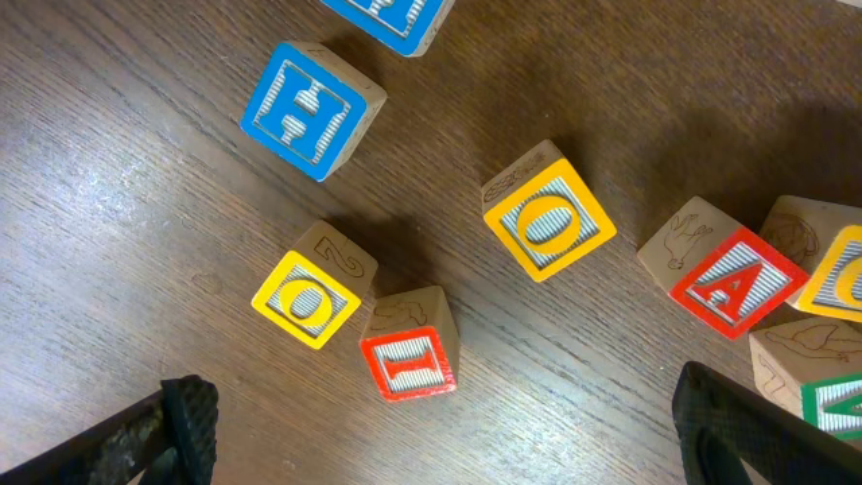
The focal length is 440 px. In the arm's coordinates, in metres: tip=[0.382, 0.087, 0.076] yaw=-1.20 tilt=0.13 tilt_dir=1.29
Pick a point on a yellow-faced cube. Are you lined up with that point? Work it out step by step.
Yellow-faced cube: at (546, 217)
Going straight down, the gripper lands at: (451, 251)
Error right in the image: about 0.030 m
Error up in the image: about 0.025 m
Image right, in the arm's axes = (cos(yaw), sin(yaw)) = (cos(-1.20), sin(-1.20)) = (0.362, -0.932)
Image up, in the arm's axes = (-sin(yaw), cos(yaw)) = (0.932, 0.362)
Move = error right * image right + error up * image up = 0.030 * (0.362, -0.932) + 0.025 * (0.932, 0.362) = (0.034, -0.019) m
Target = tip + move = (0.382, 0.087) + (0.034, -0.019) = (0.416, 0.068) m
Distance to move = sqrt(0.034^2 + (-0.019)^2) = 0.039 m
Lined up (within 0.02 m)? 0.039 >= 0.02, so no
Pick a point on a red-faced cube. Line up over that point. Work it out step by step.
Red-faced cube: at (411, 342)
Going straight down, the gripper lands at: (451, 251)
Error right in the image: about -0.012 m
Error up in the image: about -0.023 m
Image right, in the arm's axes = (cos(yaw), sin(yaw)) = (cos(-1.20), sin(-1.20)) = (0.362, -0.932)
Image up, in the arm's axes = (-sin(yaw), cos(yaw)) = (0.932, 0.362)
Move = error right * image right + error up * image up = -0.012 * (0.362, -0.932) + (-0.023) * (0.932, 0.362) = (-0.026, 0.003) m
Target = tip + move = (0.382, 0.087) + (-0.026, 0.003) = (0.356, 0.090) m
Distance to move = sqrt((-0.026)^2 + 0.003^2) = 0.026 m
Lined up already (within 0.02 m)? 0.026 >= 0.02, so no
